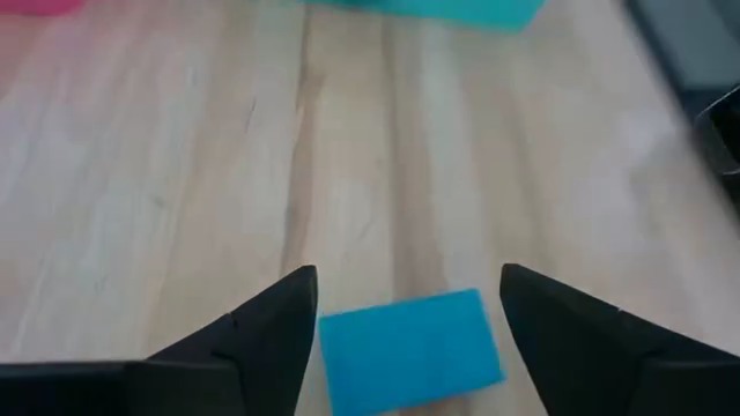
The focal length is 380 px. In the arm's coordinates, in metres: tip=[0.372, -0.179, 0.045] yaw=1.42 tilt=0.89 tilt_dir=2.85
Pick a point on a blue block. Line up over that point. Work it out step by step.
Blue block: pixel (409, 350)
Going straight down, the gripper lands at: (383, 312)
Gap right in the picture ≈ 0.009 m
Gap up in the picture ≈ -0.014 m
Picture right, in the arm's axes = (cos(yaw), sin(yaw)) = (cos(1.42), sin(1.42)) = (0.150, 0.989)
Picture up, in the arm's axes = (-sin(yaw), cos(yaw)) = (-0.989, 0.150)
Move = gap right * picture right + gap up * picture up = 0.009 * (0.150, 0.989) + (-0.014) * (-0.989, 0.150) = (0.015, 0.007) m
Goal = tip + move = (0.372, -0.179) + (0.015, 0.007) = (0.387, -0.172) m
Distance to move = sqrt(0.015^2 + 0.007^2) = 0.017 m
Lined up already (within 0.02 m)? 0.017 < 0.02, so yes
